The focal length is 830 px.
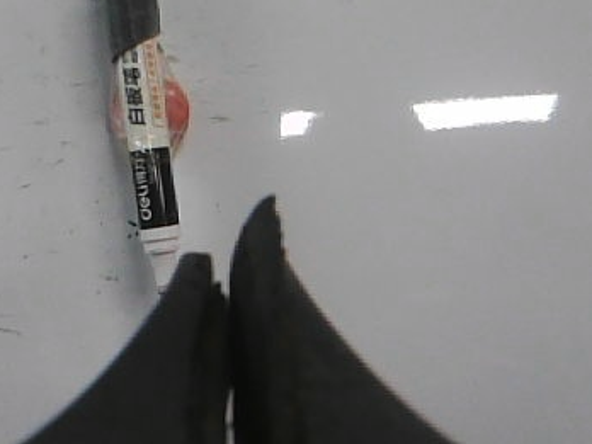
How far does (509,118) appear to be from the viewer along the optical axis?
0.33m

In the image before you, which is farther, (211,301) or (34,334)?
(34,334)

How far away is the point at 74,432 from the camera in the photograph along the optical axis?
0.07 m

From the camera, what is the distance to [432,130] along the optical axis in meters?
0.33

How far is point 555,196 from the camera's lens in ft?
1.10

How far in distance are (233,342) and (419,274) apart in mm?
225

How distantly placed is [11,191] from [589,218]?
22.5 cm

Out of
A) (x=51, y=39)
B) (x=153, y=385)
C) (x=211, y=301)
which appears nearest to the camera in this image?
(x=153, y=385)

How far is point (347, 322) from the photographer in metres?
0.33

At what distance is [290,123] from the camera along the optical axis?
1.074ft

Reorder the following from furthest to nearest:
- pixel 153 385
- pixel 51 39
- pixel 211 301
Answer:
pixel 51 39
pixel 211 301
pixel 153 385

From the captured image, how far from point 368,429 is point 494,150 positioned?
0.882ft

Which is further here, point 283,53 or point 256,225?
point 283,53

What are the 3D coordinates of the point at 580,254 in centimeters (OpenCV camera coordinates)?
(11.0, 1.2, 33.7)

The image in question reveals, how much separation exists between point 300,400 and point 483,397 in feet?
0.88

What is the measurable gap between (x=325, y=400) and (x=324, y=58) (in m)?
0.26

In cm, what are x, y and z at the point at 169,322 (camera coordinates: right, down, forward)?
(-1.5, 1.2, 10.1)

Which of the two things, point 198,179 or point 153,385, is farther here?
point 198,179

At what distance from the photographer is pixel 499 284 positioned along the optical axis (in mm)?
335

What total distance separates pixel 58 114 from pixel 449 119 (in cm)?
15.4

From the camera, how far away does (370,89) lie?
1.079ft

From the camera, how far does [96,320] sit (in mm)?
324

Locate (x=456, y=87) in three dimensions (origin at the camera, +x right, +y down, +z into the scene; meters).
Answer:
(0.063, -0.053, 0.331)
